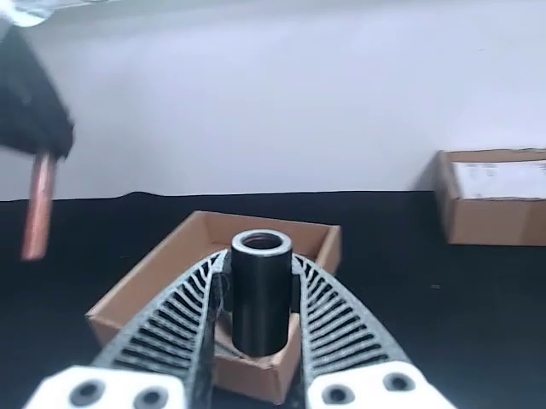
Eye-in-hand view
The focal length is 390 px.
camera proximity the point at (463, 315) vs the upright black sleeve at (260, 298) - The upright black sleeve at (260, 298).
camera proximity the point at (115, 368) vs the point at (60, 165) - The point at (115, 368).
camera proximity the point at (122, 202) vs the point at (39, 29) - The point at (39, 29).
camera proximity the point at (48, 388) vs the point at (129, 275) - The point at (48, 388).
distance the point at (129, 275) to the upright black sleeve at (260, 298) - 0.235 metres.
the point at (48, 388) ↔ the point at (115, 368) distance - 0.013 metres.
